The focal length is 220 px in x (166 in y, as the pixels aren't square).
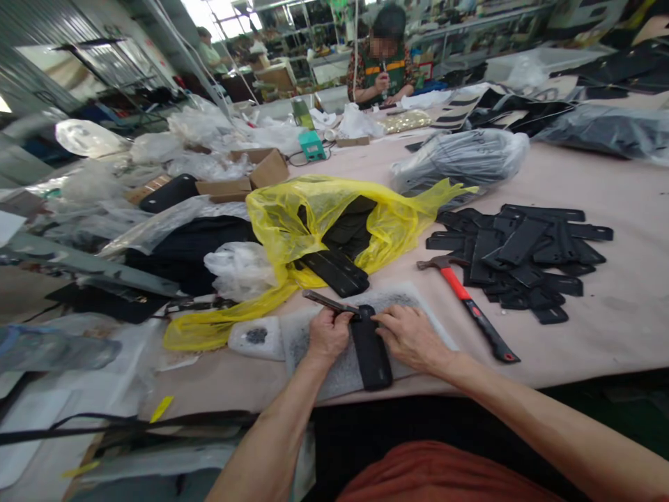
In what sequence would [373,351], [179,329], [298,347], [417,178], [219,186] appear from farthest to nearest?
[219,186] → [417,178] → [179,329] → [298,347] → [373,351]

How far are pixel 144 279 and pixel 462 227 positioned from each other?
77.0cm

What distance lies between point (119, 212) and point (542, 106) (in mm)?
1549

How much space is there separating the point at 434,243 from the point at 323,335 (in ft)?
1.317

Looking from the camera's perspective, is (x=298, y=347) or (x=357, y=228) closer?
(x=298, y=347)

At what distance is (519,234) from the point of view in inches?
18.76

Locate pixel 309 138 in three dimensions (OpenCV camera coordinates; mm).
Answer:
(-106, -650, 964)

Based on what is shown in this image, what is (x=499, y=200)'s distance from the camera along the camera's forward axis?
0.607m

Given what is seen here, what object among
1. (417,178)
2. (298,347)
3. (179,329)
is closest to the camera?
(298,347)

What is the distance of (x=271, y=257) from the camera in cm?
46.3

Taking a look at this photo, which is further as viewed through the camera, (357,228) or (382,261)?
(357,228)

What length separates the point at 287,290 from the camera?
528 mm

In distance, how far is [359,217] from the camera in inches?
23.55

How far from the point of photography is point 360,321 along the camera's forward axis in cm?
41.7

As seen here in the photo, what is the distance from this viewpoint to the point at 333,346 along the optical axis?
35.4 cm

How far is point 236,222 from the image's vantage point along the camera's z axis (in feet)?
2.039

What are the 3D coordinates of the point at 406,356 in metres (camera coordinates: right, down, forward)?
(0.103, 0.199, 0.305)

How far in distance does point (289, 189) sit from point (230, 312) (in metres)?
0.401

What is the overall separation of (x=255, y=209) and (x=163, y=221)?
0.223 m

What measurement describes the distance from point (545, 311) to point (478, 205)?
0.389 m

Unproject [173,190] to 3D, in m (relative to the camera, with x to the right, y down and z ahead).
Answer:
(-0.574, -0.289, 0.828)

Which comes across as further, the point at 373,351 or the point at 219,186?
the point at 219,186

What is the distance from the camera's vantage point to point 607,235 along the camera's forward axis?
18.46 inches
